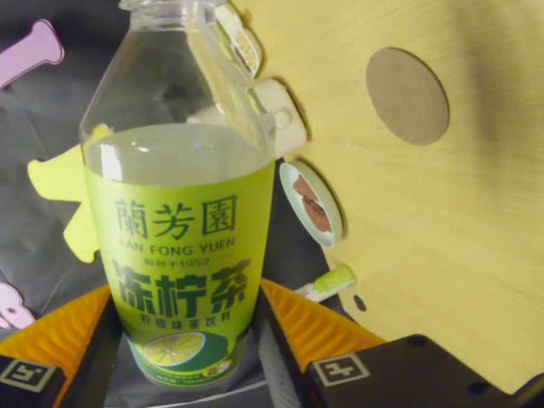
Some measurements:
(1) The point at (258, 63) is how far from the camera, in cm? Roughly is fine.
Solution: 56 cm
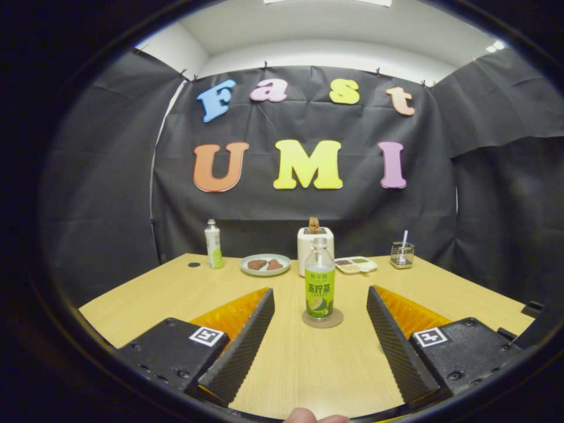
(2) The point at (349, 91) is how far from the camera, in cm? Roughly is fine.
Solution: 88 cm
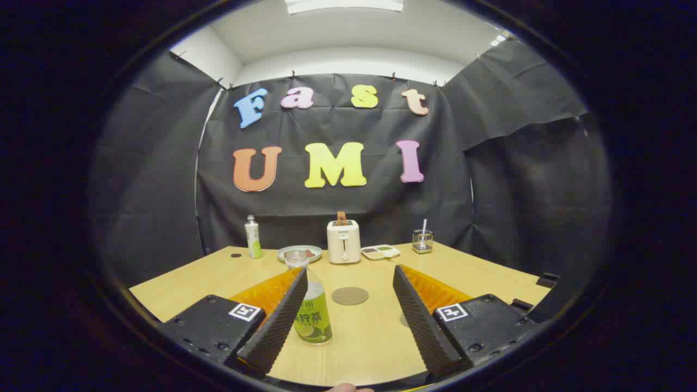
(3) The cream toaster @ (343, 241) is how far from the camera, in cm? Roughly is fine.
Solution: 63 cm
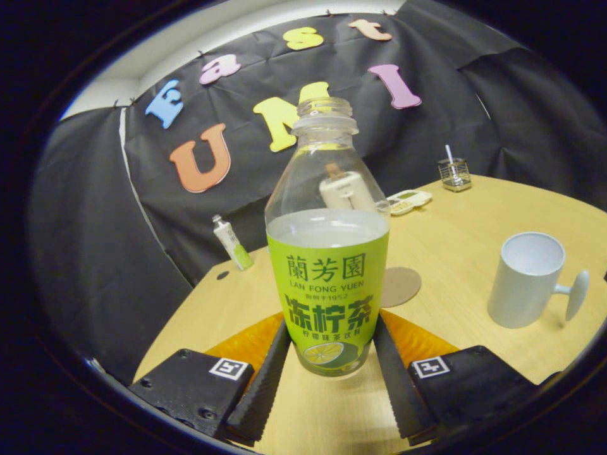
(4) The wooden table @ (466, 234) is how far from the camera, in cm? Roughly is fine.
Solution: 31 cm
